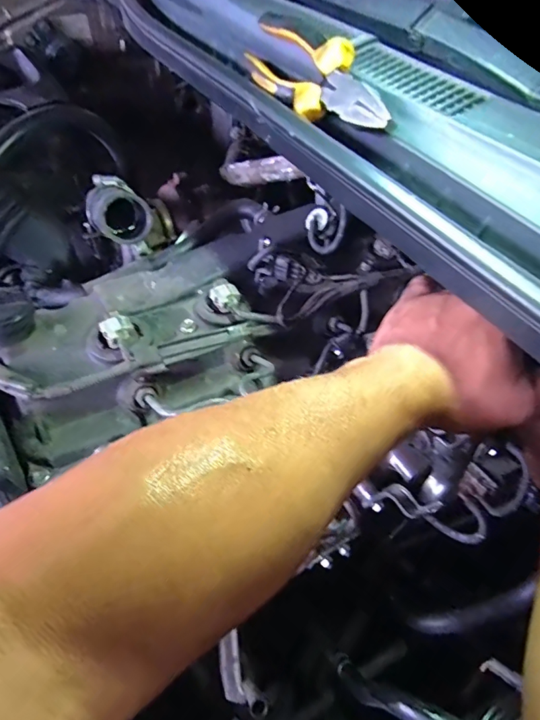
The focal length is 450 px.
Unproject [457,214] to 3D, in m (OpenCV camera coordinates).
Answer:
(0.115, -0.090, 0.275)

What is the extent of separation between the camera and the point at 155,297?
0.46 m

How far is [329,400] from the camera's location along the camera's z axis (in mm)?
235

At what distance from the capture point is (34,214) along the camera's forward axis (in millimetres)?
513

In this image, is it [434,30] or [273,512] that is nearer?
[273,512]

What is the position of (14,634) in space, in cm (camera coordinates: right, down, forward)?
(-7.6, 8.1, 13.3)

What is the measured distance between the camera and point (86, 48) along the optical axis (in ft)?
2.65

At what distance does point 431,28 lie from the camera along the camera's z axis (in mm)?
329

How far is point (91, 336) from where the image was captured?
414 mm

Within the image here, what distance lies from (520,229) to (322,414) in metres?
0.15

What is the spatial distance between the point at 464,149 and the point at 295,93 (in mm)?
132

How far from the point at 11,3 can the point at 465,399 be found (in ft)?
3.15

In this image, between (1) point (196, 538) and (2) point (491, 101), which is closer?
(1) point (196, 538)

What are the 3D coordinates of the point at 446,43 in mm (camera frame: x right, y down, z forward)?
(127, -229, 324)

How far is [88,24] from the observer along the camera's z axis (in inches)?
31.12

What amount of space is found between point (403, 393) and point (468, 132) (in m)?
0.16

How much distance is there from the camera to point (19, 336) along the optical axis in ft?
1.34

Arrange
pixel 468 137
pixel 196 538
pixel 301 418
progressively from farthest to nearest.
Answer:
pixel 468 137, pixel 301 418, pixel 196 538

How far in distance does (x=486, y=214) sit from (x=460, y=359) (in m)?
0.09

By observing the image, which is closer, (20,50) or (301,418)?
(301,418)

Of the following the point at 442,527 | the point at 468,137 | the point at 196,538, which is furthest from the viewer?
the point at 442,527

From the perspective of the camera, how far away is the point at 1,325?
0.39 meters

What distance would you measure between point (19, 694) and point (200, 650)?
74 millimetres
